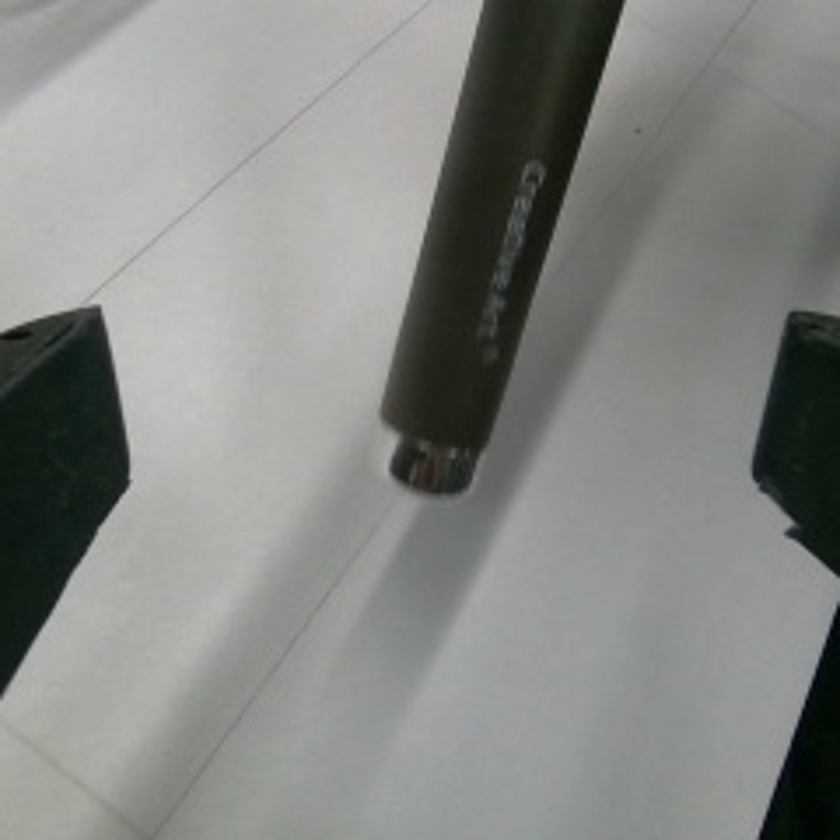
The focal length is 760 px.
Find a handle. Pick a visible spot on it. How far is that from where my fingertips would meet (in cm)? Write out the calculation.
Where the fingertips would meet: pixel (422, 387), depth ≈ 10.8 cm
Handle: pixel (488, 246), depth ≈ 10.3 cm
Ahead = object depth - fingertip depth = 10.3 - 10.8 = -0.5 cm
Right of the fingertips ≈ 0.9 cm
Down from the fingertips ≈ -1.9 cm
Total distance = √(ahead² + right² + down²) = √((-0.5)² + 0.9² + (-1.9)²) = 2.2 cm
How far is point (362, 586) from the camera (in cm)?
17.4
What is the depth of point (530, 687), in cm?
17.1
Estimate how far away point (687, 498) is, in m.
0.200
